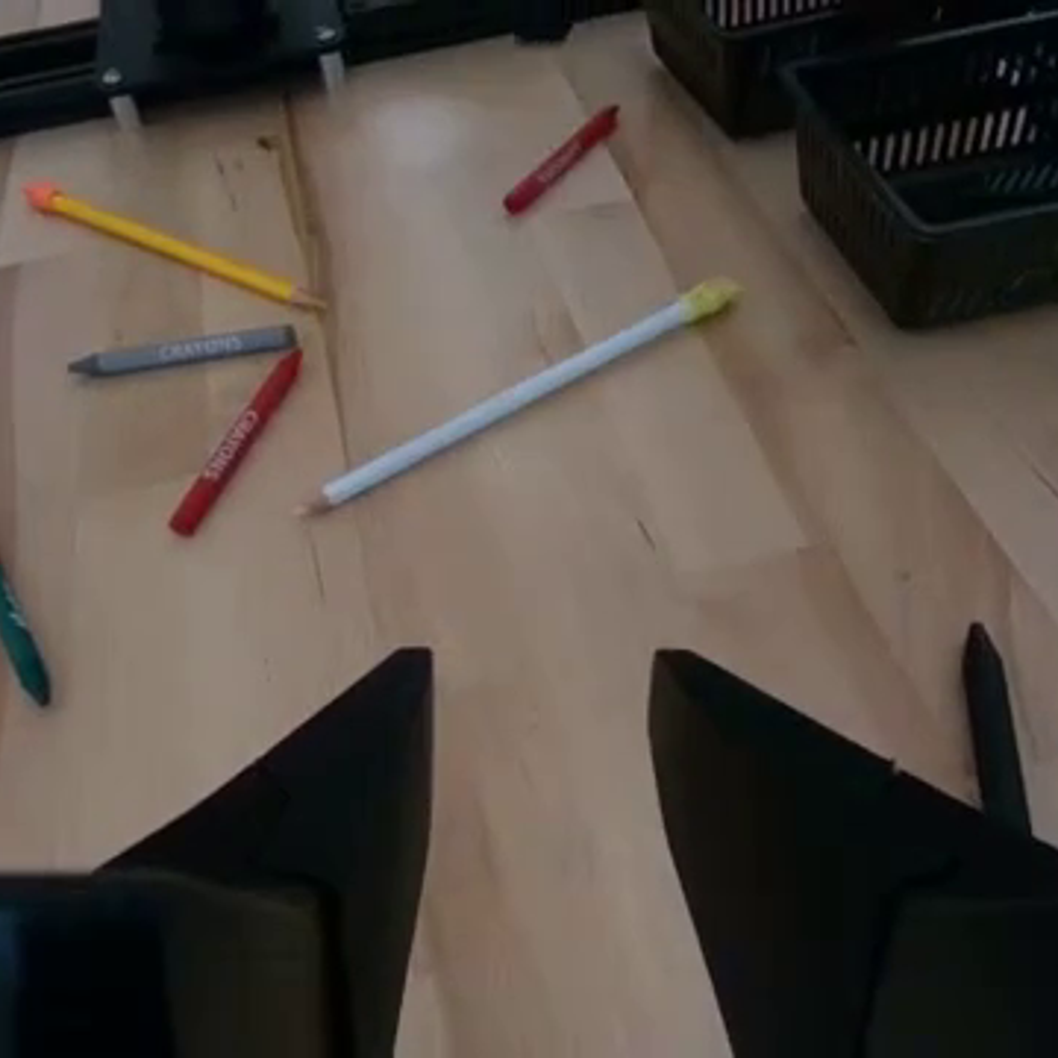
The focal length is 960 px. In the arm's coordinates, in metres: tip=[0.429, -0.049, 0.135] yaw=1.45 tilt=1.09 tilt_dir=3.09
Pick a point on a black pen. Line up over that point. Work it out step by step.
Black pen: pixel (988, 721)
Going straight down, the gripper lands at: (597, 1040)
Gap right in the picture ≈ 0.105 m
Gap up in the picture ≈ 0.069 m
Picture right, in the arm's axes = (cos(yaw), sin(yaw)) = (cos(1.45), sin(1.45)) = (0.121, 0.993)
Picture up, in the arm's axes = (-sin(yaw), cos(yaw)) = (-0.993, 0.121)
Move = gap right × picture right + gap up × picture up = 0.105 × (0.121, 0.993) + 0.069 × (-0.993, 0.121) = (-0.056, 0.113) m
Target = tip + move = (0.429, -0.049) + (-0.056, 0.113) = (0.373, 0.064) m
Distance to move = √((-0.056)² + 0.113²) = 0.126 m
Lined up before the move (within 0.02 m)? 0.126 ≥ 0.02, so no
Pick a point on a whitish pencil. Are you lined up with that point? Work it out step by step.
Whitish pencil: pixel (512, 398)
Going straight down, the gripper lands at: (597, 1040)
Gap right in the picture ≈ -0.012 m
Gap up in the picture ≈ 0.199 m
Picture right, in the arm's axes = (cos(yaw), sin(yaw)) = (cos(1.45), sin(1.45)) = (0.121, 0.993)
Picture up, in the arm's axes = (-sin(yaw), cos(yaw)) = (-0.993, 0.121)
Move = gap right × picture right + gap up × picture up = -0.012 × (0.121, 0.993) + 0.199 × (-0.993, 0.121) = (-0.199, 0.012) m
Target = tip + move = (0.429, -0.049) + (-0.199, 0.012) = (0.230, -0.037) m
Distance to move = √((-0.199)² + 0.012²) = 0.199 m
Lined up (within 0.02 m)? 0.199 ≥ 0.02, so no
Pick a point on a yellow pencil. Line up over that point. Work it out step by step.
Yellow pencil: pixel (166, 245)
Going straight down, the gripper lands at: (597, 1040)
Gap right in the picture ≈ -0.158 m
Gap up in the picture ≈ 0.307 m
Picture right, in the arm's axes = (cos(yaw), sin(yaw)) = (cos(1.45), sin(1.45)) = (0.121, 0.993)
Picture up, in the arm's axes = (-sin(yaw), cos(yaw)) = (-0.993, 0.121)
Move = gap right × picture right + gap up × picture up = -0.158 × (0.121, 0.993) + 0.307 × (-0.993, 0.121) = (-0.324, -0.120) m
Target = tip + move = (0.429, -0.049) + (-0.324, -0.120) = (0.105, -0.169) m
Distance to move = √((-0.324)² + (-0.120)²) = 0.346 m
Lined up before the move (within 0.02 m)? 0.346 ≥ 0.02, so no
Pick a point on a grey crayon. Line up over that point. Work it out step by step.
Grey crayon: pixel (180, 351)
Going straight down, the gripper lands at: (597, 1040)
Gap right in the picture ≈ -0.138 m
Gap up in the picture ≈ 0.237 m
Picture right, in the arm's axes = (cos(yaw), sin(yaw)) = (cos(1.45), sin(1.45)) = (0.121, 0.993)
Picture up, in the arm's axes = (-sin(yaw), cos(yaw)) = (-0.993, 0.121)
Move = gap right × picture right + gap up × picture up = -0.138 × (0.121, 0.993) + 0.237 × (-0.993, 0.121) = (-0.252, -0.108) m
Target = tip + move = (0.429, -0.049) + (-0.252, -0.108) = (0.177, -0.157) m
Distance to move = √((-0.252)² + (-0.108)²) = 0.274 m
Lined up before the move (within 0.02 m)? 0.274 ≥ 0.02, so no
